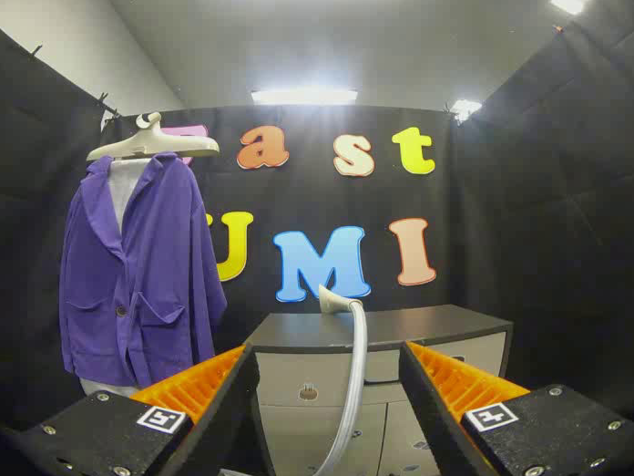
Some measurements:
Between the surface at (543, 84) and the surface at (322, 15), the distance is 2136mm.
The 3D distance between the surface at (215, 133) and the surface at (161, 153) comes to 763mm.
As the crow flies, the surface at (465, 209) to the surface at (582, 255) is 536mm.
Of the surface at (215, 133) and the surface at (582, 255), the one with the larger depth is the surface at (215, 133).
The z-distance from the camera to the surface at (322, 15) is 1838mm.
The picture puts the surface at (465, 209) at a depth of 1027mm.
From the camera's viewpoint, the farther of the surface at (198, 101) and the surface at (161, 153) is the surface at (198, 101).
